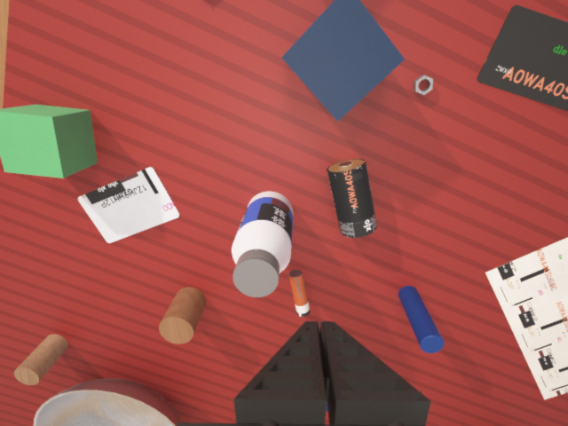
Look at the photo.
Q1. Estimate depth: the block near 343,56. Answer in cm. Tell me briefly.
A1. The depth is 20.5 cm.

Q2. The nut near 428,87 to the bottle near 263,244, how far, in cm? Tell me briefly.
A2. Around 17.9 cm, point to point.

Q3. i need the depth for the battery near 352,197
Answer in cm. Tell me briefly.
A3. Roughly 26.6 cm.

Q4. Determine whether the card near 129,205 is positioned at a distance of less than 69 cm from the camera. True or false?
A4. True

Q5. From this vantage point, how far off is the nut near 428,87, in cm? Tell me briefly.
A5. Maybe 25.7 cm.

Q6. Depth of point 466,171 from the viewer, in cm? Tell me briefly.
A6. 28.6 cm from the camera.

Q7. I wonder if point 384,98 is further away from the camera than the bottle near 263,244. True or false?
A7. True

Q8. What is the distance between the camera and the cylinder near 421,320, in cm? Tell me briefly.
A8. Its depth is about 29.0 cm.

